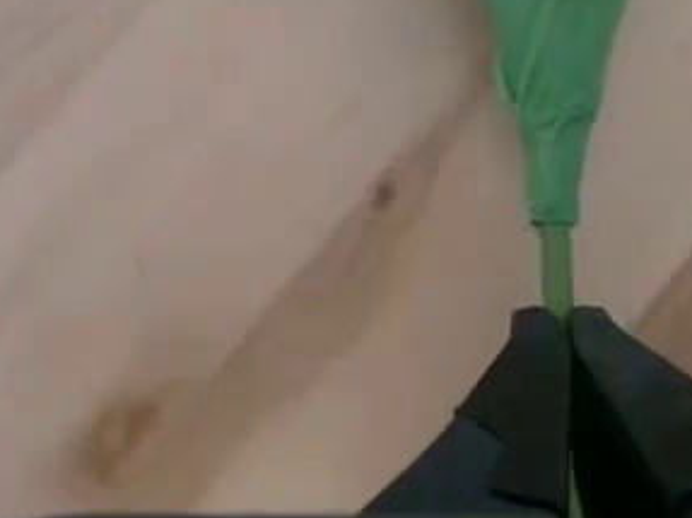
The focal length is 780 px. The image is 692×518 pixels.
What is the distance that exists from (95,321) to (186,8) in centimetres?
5.2

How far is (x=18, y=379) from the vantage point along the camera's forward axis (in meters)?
0.133

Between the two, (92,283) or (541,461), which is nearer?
(541,461)

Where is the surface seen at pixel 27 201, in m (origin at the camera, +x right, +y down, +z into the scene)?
(-0.049, -0.009, 0.132)

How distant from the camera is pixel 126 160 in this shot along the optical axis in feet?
0.428

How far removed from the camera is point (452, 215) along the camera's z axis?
12.5cm

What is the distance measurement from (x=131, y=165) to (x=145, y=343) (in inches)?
1.11

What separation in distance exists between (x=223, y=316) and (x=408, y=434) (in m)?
0.035

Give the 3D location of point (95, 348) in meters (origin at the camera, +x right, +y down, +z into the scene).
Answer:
(-0.038, 0.014, 0.132)

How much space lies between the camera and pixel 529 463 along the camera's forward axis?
0.063 m

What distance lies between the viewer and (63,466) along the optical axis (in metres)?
0.133

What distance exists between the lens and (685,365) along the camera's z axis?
121mm

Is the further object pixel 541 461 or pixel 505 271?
pixel 505 271

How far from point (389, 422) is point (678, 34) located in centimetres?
7.9

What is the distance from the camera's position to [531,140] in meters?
0.120

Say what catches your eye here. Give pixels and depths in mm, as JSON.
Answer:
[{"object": "bare stem", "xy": [555, 268], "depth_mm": 123}]

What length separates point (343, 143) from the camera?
0.416ft
